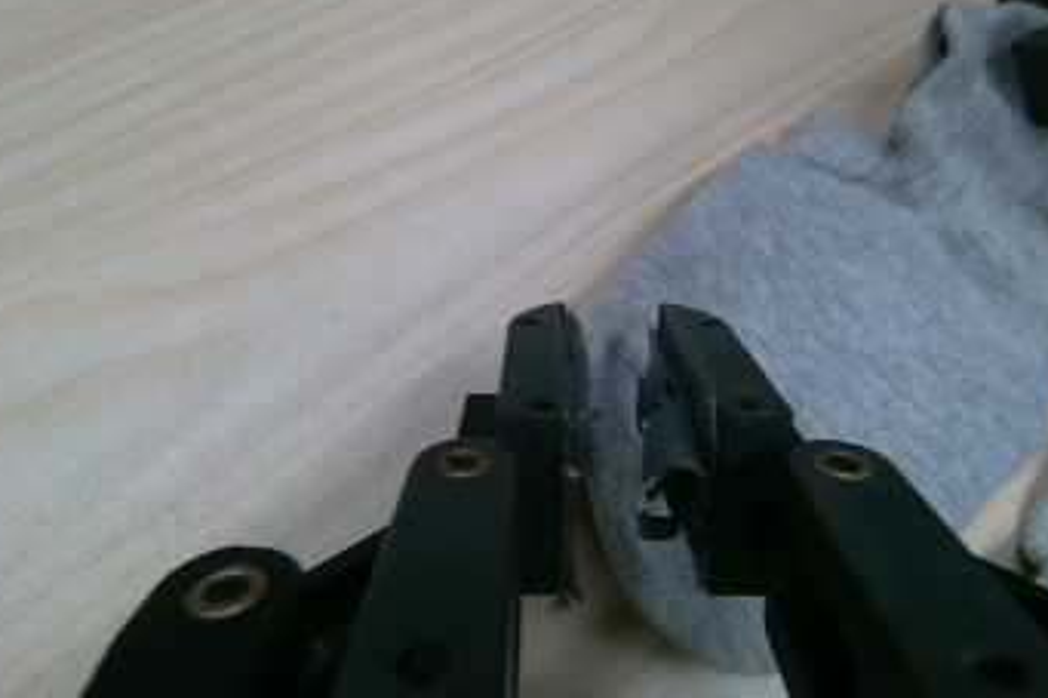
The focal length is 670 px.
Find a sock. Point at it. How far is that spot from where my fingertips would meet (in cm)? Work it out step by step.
Where the fingertips would meet: pixel (613, 373), depth ~ 11.4 cm
Sock: pixel (920, 259), depth ~ 13.8 cm
Forward = object depth - fingertip depth = 13.8 - 11.4 = 2.4 cm
Right of the fingertips ~ 6.6 cm
Down from the fingertips ~ -2.2 cm
Straight-line distance = sqrt(forward**2 + right**2 + down**2) = sqrt(2.4**2 + 6.6**2 + (-2.2)**2) = 7.4 cm
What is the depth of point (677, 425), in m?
0.083
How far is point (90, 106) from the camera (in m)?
0.135
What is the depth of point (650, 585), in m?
0.092
